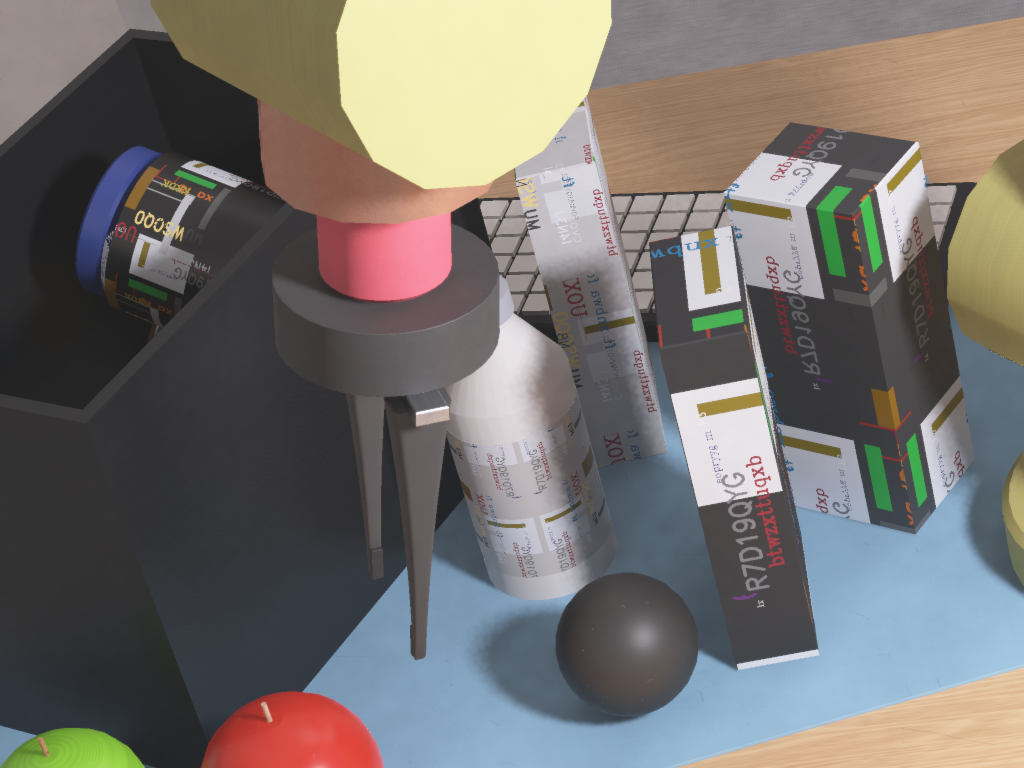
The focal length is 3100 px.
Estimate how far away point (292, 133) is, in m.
1.034
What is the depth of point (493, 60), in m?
1.002
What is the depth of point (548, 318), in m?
1.709
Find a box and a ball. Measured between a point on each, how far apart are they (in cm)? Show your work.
Box: pixel (853, 323), depth ≈ 144.5 cm
Ball: pixel (626, 644), depth ≈ 140.8 cm
Gap in the image plane ≈ 18.2 cm
Depth gap = 144.5 - 140.8 = 3.7 cm
Total distance = √(gap in the image plane² + depth gap²) = √(18.2² + 3.7²) = 18.6 cm
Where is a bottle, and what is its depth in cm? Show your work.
Pixel: (529, 466)
Edges: (453, 457), (584, 422)
Apparent size = √((584 - 453)² + (457 - 422)²) = 136 px
True size ≈ 6.6 cm
Distance = focal length × true size / apparent size = 3100 × 6.6 / 136 = 150.4 cm
